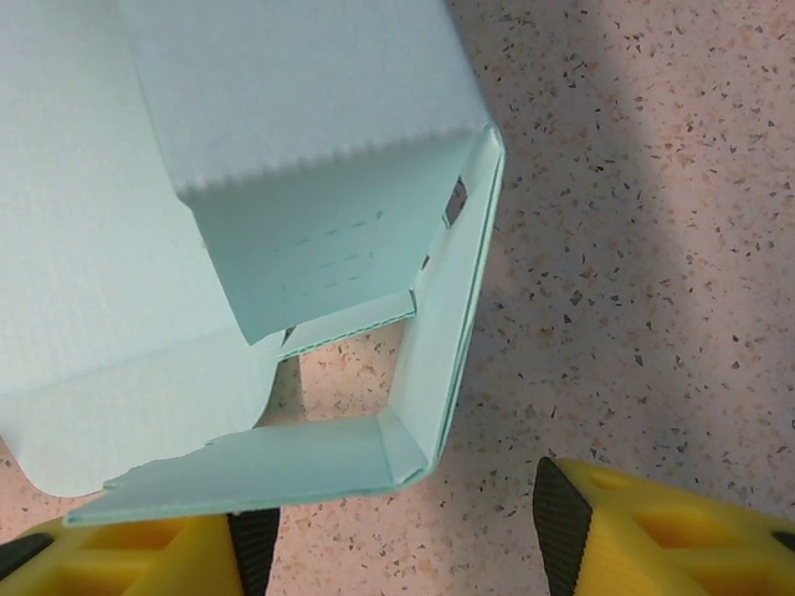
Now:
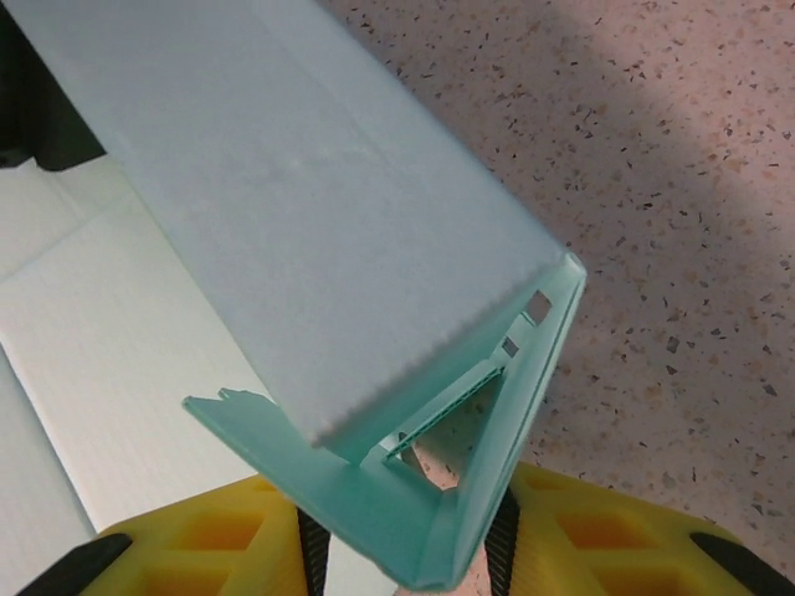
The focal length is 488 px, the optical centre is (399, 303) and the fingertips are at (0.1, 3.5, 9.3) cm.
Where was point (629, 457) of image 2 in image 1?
[505, 383]
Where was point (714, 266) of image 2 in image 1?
[634, 241]
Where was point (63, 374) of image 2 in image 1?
out of view
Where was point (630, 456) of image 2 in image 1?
[506, 382]
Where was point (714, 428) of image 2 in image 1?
[584, 379]
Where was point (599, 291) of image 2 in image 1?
[530, 230]
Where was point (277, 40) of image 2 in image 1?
out of view
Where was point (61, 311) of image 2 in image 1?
out of view
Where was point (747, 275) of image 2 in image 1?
[657, 257]
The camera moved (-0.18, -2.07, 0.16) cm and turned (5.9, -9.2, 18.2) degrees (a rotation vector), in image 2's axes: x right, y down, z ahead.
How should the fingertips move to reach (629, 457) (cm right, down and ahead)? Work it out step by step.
Same point in image 1: (505, 383)
Lens distortion: small
With the camera's turn undone = (505, 383) rotated by (-5.9, 9.2, -18.2) degrees = (622, 387)
Parallax in y = 387 - 457 = -70 px
Pixels from centre = 387 - 303 = 84 px
Depth = (focal length * move down - pixels from centre * move ahead) / parallax = (488 * (-2.07) - 84 * 0.16) / (-70) = (-1010.16 - 13.44) / (-70) = -1023.6 / (-70) = 14.6 cm
Right of the camera = (x - centre x) * depth / focal length = (629 - 399) * 14.6 / 488 = 6.9 cm
Down from the camera = (y - centre y) * depth / focal length = (457 - 303) * 14.6 / 488 = 4.6 cm
Offset = (right, down, depth) - fingertips = (6.9, 4.6, 14.6) - (0.1, 3.5, 9.3) = (6.8, 1.1, 5.3) cm
Would the fingertips close on that exact spot? no
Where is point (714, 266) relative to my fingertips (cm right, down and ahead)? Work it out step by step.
Same point in image 1: (634, 241)
Lens distortion: small
With the camera's turn undone = (634, 241) rotated by (-5.9, 9.2, -18.2) degrees = (706, 199)
Parallax in y = 199 - 266 = -67 px
Pixels from centre = 199 - 303 = -104 px
Depth = (focal length * move down - pixels from centre * move ahead) / parallax = (488 * (-2.07) - (-104) * 0.16) / (-67) = (-1010.16 - (-16.64)) / (-67) = -993.52 / (-67) = 14.8 cm
Right of the camera = (x - centre x) * depth / focal length = (714 - 399) * 14.8 / 488 = 9.6 cm
Down from the camera = (y - centre y) * depth / focal length = (266 - 303) * 14.8 / 488 = -1.1 cm
Offset = (right, down, depth) - fingertips = (9.6, -1.1, 14.8) - (0.1, 3.5, 9.3) = (9.5, -4.6, 5.5) cm
Would the fingertips close on that exact spot? no
